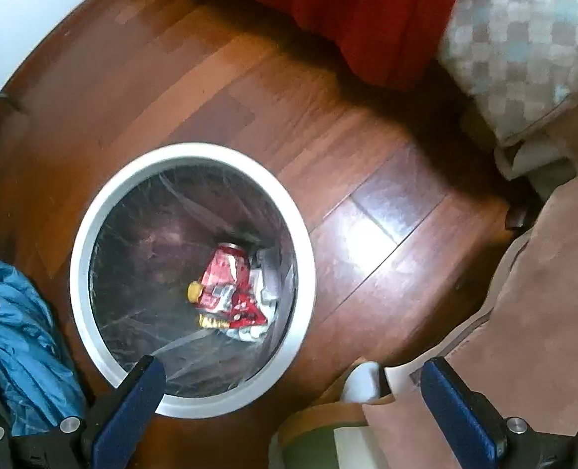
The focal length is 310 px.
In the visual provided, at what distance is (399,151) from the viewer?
53.1cm

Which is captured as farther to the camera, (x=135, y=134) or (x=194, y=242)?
(x=135, y=134)

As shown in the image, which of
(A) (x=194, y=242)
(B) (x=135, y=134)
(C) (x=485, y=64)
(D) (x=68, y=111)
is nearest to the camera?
(C) (x=485, y=64)

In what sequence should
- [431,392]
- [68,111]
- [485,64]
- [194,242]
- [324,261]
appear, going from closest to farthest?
[431,392], [485,64], [194,242], [324,261], [68,111]

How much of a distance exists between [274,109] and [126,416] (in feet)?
1.947

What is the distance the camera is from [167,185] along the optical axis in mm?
307

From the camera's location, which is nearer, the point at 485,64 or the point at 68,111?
the point at 485,64

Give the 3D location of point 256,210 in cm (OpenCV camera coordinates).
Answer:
(-3.4, -2.6, 32.1)

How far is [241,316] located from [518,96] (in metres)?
0.483

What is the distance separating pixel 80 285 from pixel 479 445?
33.4cm

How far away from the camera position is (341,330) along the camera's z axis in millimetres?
480

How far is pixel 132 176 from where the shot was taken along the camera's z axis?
272 millimetres

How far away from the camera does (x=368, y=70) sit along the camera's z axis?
47.1 centimetres

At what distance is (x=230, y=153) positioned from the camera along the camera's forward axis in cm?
25.9

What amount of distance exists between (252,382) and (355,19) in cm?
51.3

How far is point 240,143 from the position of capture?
0.574 metres

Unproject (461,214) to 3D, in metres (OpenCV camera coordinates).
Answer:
(0.308, -0.044, 0.493)

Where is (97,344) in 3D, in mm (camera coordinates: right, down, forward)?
(-191, 103, 249)

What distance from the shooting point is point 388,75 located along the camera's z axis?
0.453 m

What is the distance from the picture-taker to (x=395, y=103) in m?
0.552

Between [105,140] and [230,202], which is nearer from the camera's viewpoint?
[230,202]

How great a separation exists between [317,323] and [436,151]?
0.385 metres

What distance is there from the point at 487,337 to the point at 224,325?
1.250 ft
